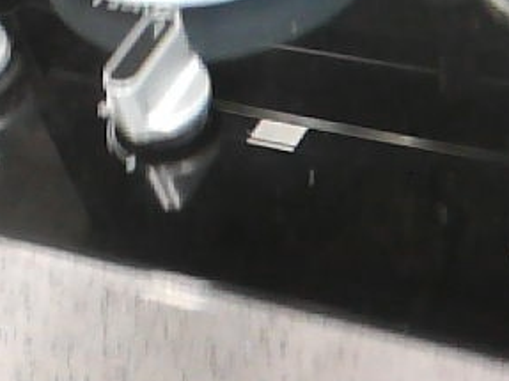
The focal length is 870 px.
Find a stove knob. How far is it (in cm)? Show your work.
Pixel: (158, 84)
Opposite edges: (124, 39), (175, 143)
Apparent size = sqrt((175 - 124)^2 + (143 - 39)^2) = 116 px
Real size ≈ 4.3 cm
Depth = focal length * real size / apparent size = 870 * 4.3 / 116 = 32.2 cm
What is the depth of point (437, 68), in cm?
36.1
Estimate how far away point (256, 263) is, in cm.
31.9
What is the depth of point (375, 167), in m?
0.336
